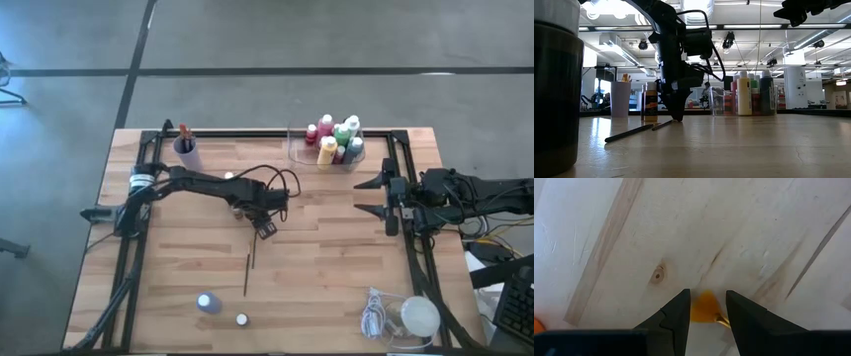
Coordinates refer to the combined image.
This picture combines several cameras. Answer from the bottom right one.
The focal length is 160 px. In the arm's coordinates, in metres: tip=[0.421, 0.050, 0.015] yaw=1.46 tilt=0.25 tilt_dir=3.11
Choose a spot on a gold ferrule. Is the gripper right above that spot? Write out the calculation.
Gold ferrule: pixel (722, 322)
Spot straight below the gripper: (708, 296)
Gap right in the picture ≈ 0.010 m
Gap up in the picture ≈ -0.019 m
Picture right, in the arm's axes = (cos(yaw), sin(yaw)) = (cos(1.46), sin(1.46)) = (0.111, 0.994)
Picture up, in the arm's axes = (-sin(yaw), cos(yaw)) = (-0.994, 0.111)
Move = gap right × picture right + gap up × picture up = 0.010 × (0.111, 0.994) + (-0.019) × (-0.994, 0.111) = (0.020, 0.008) m
Goal = tip + move = (0.421, 0.050) + (0.020, 0.008) = (0.441, 0.058) m
Distance to move = √(0.020² + 0.008²) = 0.022 m
Lined up (within 0.02 m)? 0.022 ≥ 0.02, so no
